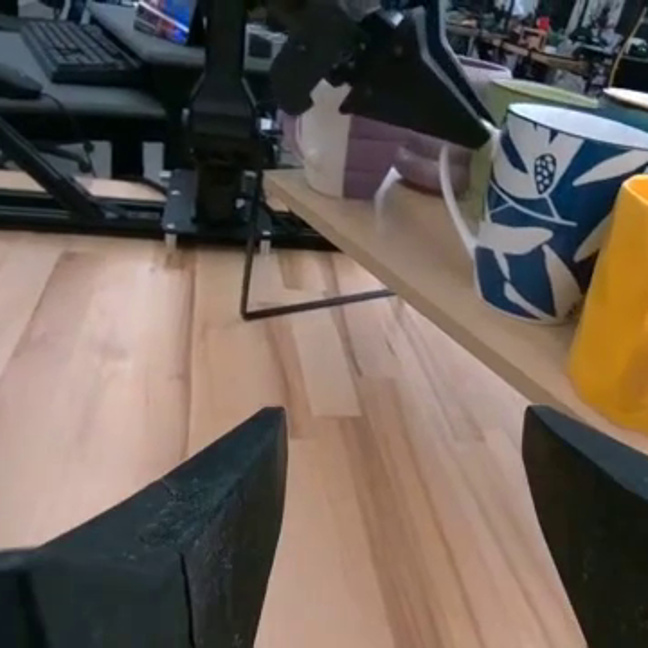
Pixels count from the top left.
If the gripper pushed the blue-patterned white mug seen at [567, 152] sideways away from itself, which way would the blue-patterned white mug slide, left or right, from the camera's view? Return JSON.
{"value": "right"}

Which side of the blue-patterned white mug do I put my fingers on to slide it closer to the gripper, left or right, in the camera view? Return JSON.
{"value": "right"}

